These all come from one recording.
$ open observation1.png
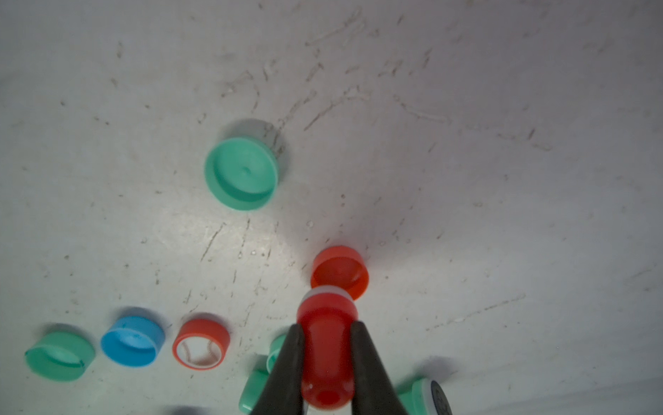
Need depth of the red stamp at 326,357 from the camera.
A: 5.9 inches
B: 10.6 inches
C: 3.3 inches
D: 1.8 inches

C

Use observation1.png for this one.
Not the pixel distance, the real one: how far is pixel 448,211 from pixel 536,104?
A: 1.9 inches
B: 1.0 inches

A

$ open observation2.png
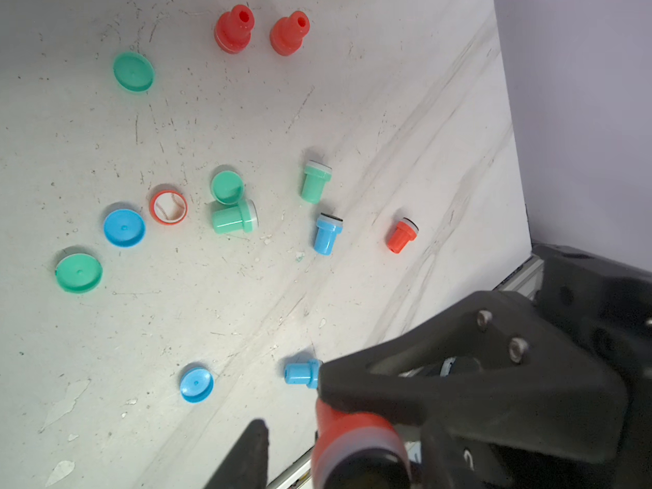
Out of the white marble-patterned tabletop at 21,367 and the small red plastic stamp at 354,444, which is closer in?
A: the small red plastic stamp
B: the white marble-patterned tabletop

A

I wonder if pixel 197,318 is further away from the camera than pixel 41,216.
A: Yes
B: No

A

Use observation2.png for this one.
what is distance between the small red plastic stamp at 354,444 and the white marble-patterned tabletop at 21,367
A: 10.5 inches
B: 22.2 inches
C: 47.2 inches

A

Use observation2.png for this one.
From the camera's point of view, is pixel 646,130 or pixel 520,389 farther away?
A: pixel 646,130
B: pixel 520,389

A

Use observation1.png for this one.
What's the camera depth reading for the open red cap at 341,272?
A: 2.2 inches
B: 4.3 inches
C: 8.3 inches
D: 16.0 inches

B

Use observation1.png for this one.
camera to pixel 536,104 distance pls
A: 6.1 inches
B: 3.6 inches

B

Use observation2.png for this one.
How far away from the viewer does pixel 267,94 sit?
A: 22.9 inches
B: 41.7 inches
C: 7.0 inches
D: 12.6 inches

D

